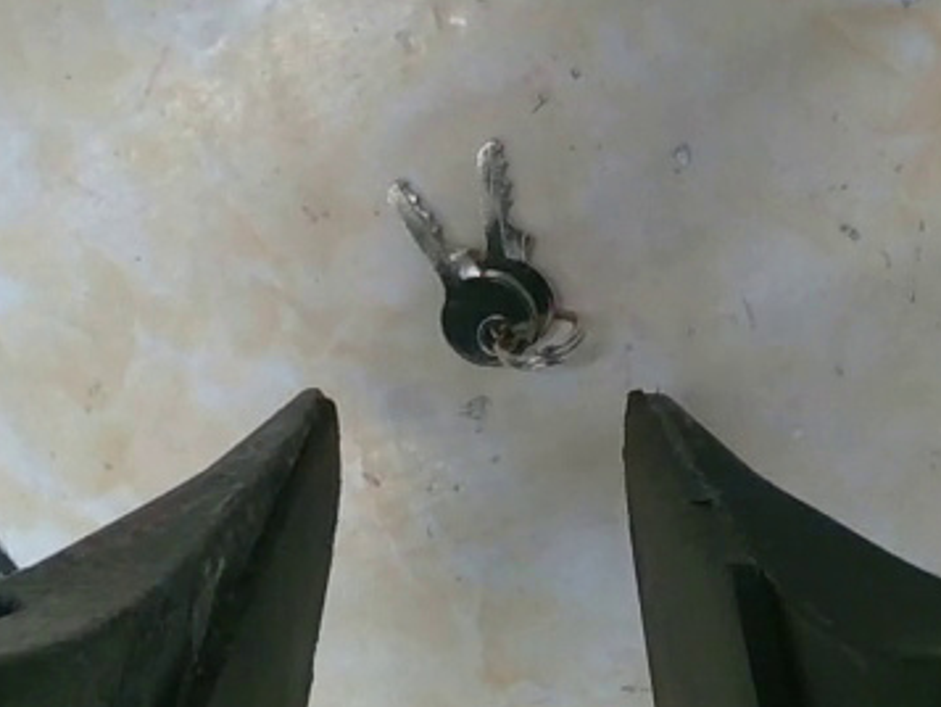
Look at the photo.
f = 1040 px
The gripper's remaining advance to be level with the thin key located at <504, 241> is 2.6 centimetres.
